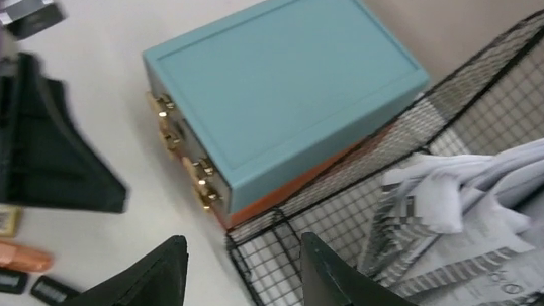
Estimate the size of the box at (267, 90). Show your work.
Physical size ≈ 25.7 cm
Edges: (172, 151), (378, 21)
Apparent size = √((378 - 172)² + (151 - 21)²) = 244 px
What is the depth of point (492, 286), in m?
0.255
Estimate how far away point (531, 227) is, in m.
0.228
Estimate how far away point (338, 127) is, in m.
0.356
